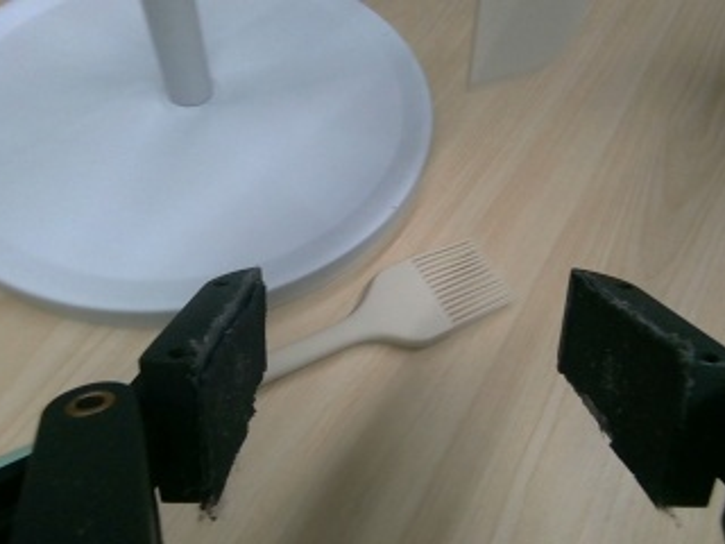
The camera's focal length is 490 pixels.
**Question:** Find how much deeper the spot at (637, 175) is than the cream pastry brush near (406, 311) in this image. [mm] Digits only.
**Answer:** 54

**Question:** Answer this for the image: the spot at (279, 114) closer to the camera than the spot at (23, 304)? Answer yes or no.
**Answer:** No

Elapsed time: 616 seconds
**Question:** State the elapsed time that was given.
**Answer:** The elapsed time given is 616 seconds.

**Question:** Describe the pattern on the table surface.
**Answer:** Light wood grain.

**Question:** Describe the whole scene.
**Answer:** A cream brush lies on a light wooden surface between two dark gripper fingers. Behind it is a round, pale base with a post rising from it, and part of a pale, flat object is visible near the top.

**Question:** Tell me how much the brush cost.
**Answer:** Can't tell from the photo.

